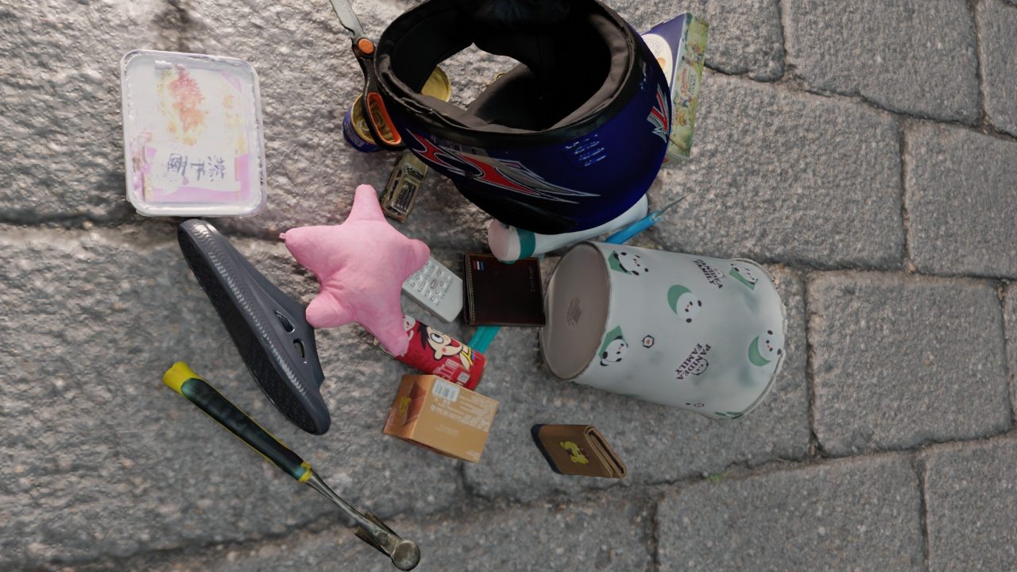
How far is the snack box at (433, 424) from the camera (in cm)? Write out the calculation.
Opposite edges: (395, 399), (489, 433)
Physical span ≈ 12.0 cm
Span in pixels = √((489 - 395)² + (433 - 399)²) = 100 px
Focal length ≈ 730 px
Depth = focal length × physical span / span in pixels = 730 × 12.0 / 100 = 87.6 cm
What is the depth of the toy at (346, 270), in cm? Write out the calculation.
Opposite edges: (372, 186), (372, 334)
Physical span ≈ 16.8 cm
Span in pixels = 334 - 186 = 148 px
Depth = focal length × physical span / span in pixels = 730 × 16.8 / 148 = 82.9 cm
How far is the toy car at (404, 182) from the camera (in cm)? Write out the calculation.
Opposite edges: (416, 156), (389, 217)
Physical span ≈ 8.3 cm
Span in pixels = √((416 - 389)² + (217 - 156)²) = 67 px
Depth = focal length × physical span / span in pixels = 730 × 8.3 / 67 = 90.4 cm
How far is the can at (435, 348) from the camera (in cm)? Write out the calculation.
Opposite edges: (404, 326), (484, 366)
Physical span ≈ 11.0 cm
Span in pixels = √((484 - 404)² + (366 - 326)²) = 89 px
Depth = focal length × physical span / span in pixels = 730 × 11.0 / 89 = 90.2 cm
